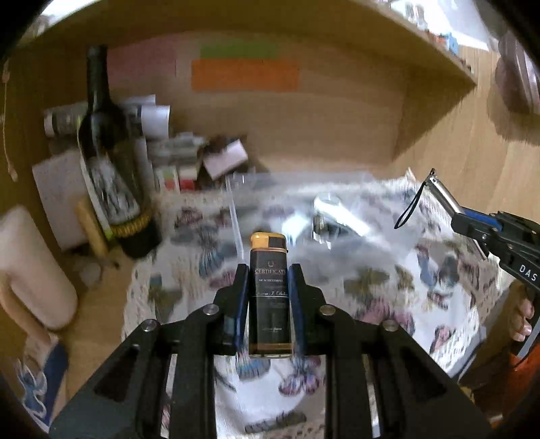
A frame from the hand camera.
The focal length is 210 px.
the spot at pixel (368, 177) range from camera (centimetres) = 34
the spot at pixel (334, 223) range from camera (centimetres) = 31
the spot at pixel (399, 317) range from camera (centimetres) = 20
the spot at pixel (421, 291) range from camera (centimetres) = 23
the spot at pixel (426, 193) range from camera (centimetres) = 40
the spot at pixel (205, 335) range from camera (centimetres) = 6
